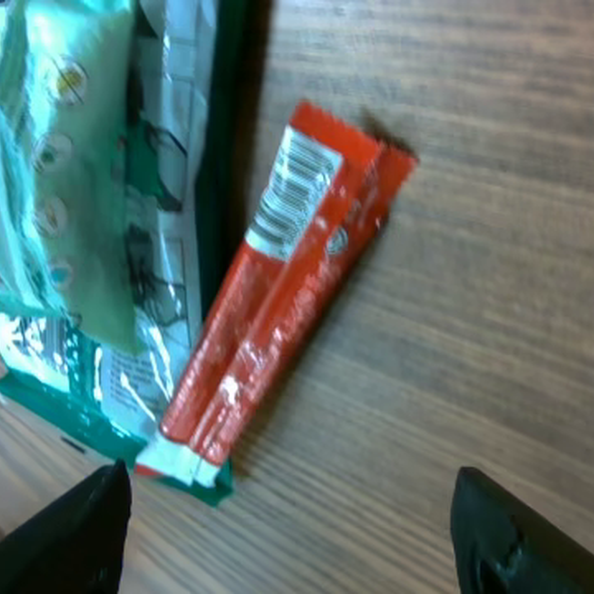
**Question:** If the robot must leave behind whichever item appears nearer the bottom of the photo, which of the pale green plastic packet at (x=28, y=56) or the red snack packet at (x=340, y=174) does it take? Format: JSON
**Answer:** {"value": "the pale green plastic packet"}

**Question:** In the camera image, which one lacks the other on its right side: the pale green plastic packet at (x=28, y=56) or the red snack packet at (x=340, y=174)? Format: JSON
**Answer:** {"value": "the red snack packet"}

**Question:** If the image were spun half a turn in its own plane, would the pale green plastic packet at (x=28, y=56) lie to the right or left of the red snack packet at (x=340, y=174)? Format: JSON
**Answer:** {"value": "right"}

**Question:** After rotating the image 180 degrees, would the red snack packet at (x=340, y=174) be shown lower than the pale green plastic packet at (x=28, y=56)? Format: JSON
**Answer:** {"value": "no"}

